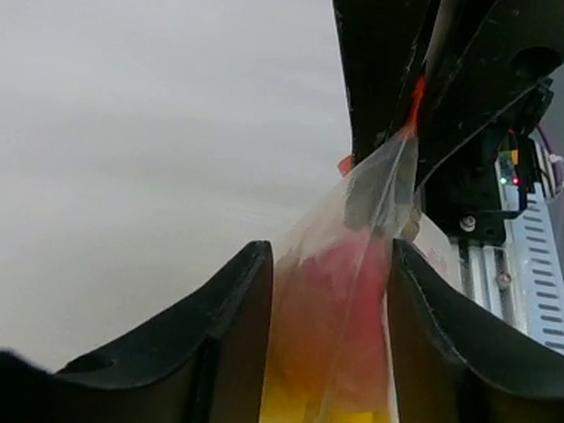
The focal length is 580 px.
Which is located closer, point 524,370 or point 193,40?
point 524,370

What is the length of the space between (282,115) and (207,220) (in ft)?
0.451

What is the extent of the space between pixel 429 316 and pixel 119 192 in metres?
0.399

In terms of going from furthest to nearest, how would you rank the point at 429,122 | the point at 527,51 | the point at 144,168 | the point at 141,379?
the point at 144,168 > the point at 429,122 > the point at 527,51 > the point at 141,379

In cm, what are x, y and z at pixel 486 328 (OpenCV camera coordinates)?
(3.1, 1.8, 8.7)

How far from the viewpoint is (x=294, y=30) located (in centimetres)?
61.4

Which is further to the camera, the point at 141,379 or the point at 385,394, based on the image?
the point at 385,394

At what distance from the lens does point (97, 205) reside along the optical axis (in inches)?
17.77

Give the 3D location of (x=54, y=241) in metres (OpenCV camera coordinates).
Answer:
(-0.163, 0.021, 0.428)

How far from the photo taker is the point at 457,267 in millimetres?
460

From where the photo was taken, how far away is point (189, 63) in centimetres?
55.9

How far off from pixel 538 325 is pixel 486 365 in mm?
415

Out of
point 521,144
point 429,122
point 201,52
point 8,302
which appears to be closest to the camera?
point 429,122

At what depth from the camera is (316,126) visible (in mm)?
534

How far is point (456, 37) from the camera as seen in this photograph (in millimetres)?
98

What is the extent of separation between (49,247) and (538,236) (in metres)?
0.394

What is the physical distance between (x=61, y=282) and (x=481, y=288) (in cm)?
31.4

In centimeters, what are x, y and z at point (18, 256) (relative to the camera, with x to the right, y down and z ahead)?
(-18.3, 3.1, 41.8)

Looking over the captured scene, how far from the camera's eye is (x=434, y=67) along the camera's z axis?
11.0 centimetres

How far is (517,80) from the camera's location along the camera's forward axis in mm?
100

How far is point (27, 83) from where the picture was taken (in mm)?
513

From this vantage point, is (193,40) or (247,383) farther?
(193,40)

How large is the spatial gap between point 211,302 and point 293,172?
39.8 centimetres
